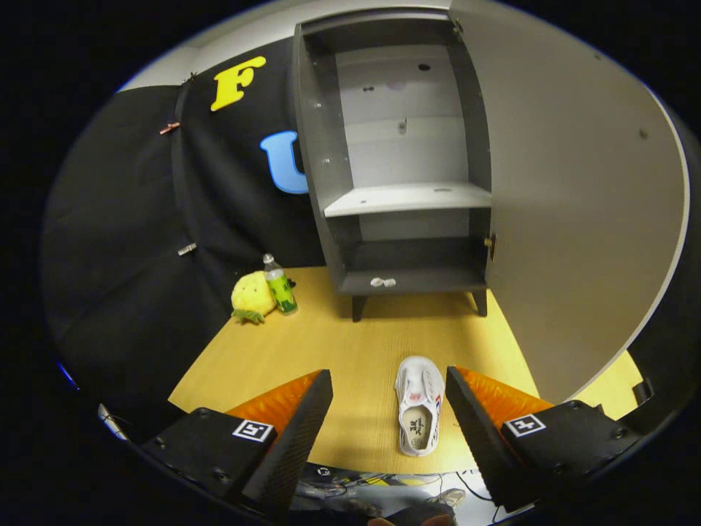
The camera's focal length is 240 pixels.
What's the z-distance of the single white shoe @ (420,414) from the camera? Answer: ~11.0 inches.
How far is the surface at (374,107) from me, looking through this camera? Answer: ~21.5 inches.
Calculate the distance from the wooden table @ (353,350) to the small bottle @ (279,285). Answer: ~11.5 inches.
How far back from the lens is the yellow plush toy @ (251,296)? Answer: ~25.9 inches.
